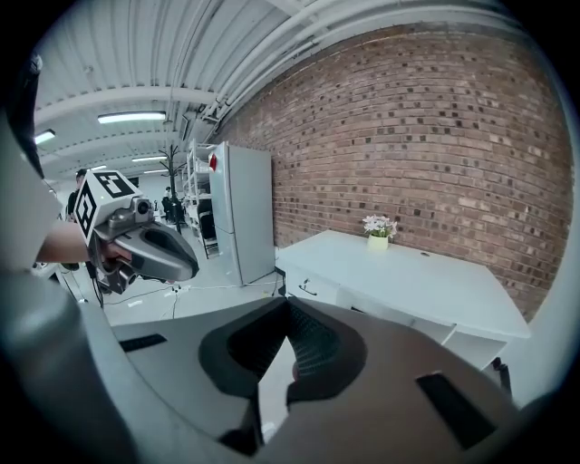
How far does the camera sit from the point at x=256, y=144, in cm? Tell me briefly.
The depth of the point at x=256, y=144 is 168.2 cm.
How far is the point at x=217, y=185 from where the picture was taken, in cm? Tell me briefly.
Measured from the camera, the point at x=217, y=185 is 125.8 cm away.
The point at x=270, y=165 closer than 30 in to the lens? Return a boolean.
false
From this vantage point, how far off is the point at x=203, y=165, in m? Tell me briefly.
From the lens, the point at x=203, y=165 is about 1.967 m away.
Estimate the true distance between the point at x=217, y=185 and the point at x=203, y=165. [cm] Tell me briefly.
The Euclidean distance from the point at x=217, y=185 to the point at x=203, y=165 measures 120.7 cm.
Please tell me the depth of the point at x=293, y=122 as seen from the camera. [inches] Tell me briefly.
The point at x=293, y=122 sits 46.8 in from the camera.
